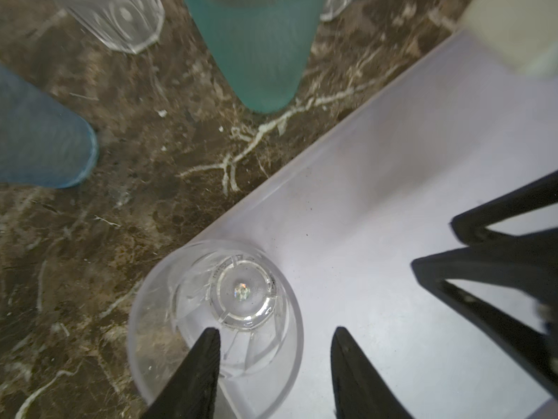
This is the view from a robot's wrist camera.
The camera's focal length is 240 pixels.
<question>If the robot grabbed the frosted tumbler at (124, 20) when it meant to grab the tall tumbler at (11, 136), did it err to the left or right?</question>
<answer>right</answer>
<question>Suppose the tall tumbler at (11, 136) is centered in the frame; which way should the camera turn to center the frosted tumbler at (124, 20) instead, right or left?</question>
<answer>right</answer>
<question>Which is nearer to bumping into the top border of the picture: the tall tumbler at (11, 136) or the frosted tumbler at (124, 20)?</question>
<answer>the frosted tumbler</answer>
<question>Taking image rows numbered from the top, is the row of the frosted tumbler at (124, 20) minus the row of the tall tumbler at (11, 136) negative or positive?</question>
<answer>negative</answer>
